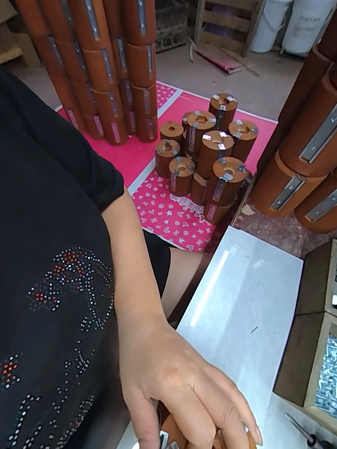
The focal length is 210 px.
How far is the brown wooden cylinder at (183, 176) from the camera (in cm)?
65.9
